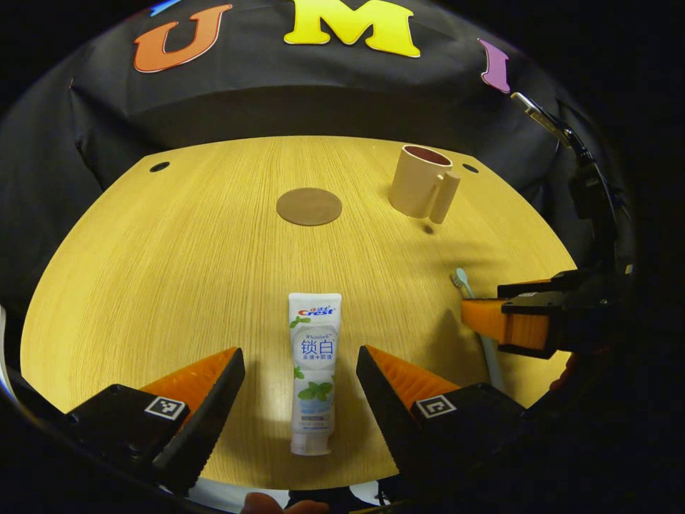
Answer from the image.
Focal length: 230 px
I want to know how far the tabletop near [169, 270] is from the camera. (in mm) 184
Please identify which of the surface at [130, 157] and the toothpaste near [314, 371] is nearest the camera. toothpaste near [314, 371]
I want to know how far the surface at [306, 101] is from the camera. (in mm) 402
